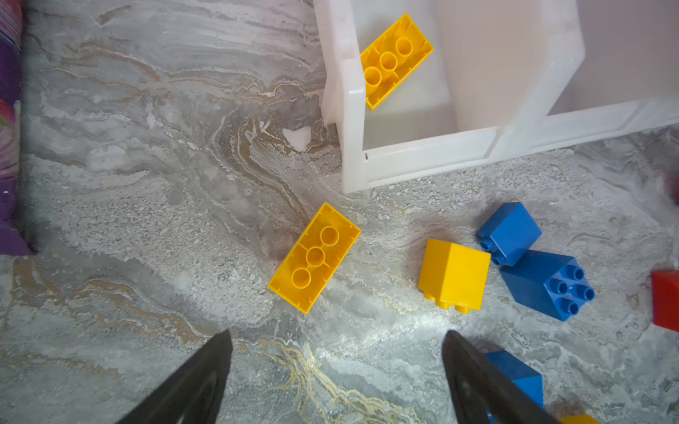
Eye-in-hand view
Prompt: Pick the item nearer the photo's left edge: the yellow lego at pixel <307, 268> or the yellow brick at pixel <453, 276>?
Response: The yellow lego.

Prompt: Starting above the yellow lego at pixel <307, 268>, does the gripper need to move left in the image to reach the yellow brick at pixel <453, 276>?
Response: No.

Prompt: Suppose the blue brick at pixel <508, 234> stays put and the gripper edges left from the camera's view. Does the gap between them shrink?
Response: No.

